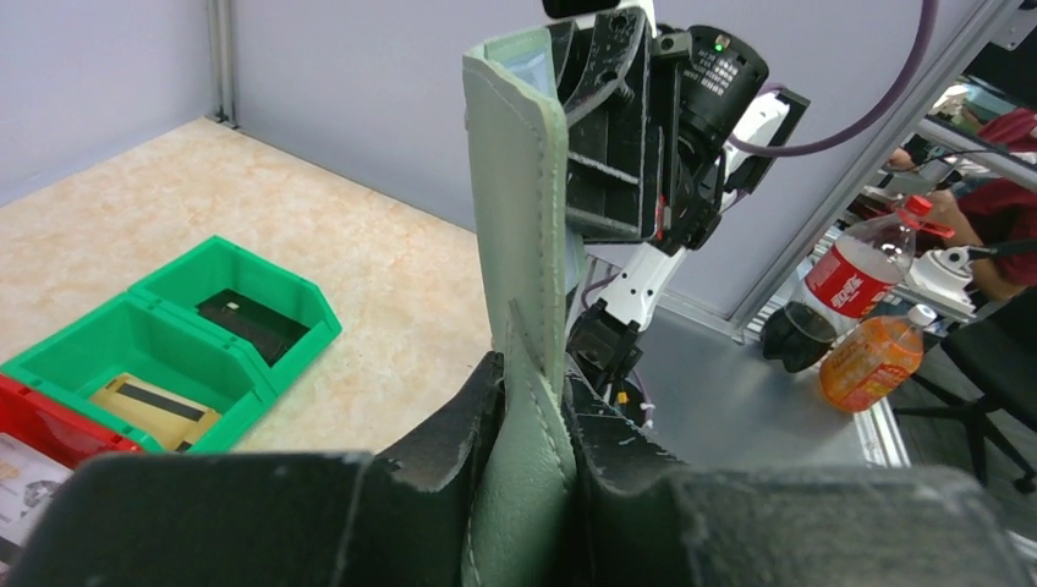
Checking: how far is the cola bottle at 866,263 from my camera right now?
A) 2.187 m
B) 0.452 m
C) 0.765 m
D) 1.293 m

C) 0.765 m

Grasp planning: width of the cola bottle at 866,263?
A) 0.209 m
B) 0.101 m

B) 0.101 m

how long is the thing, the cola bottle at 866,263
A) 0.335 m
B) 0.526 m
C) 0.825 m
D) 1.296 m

A) 0.335 m

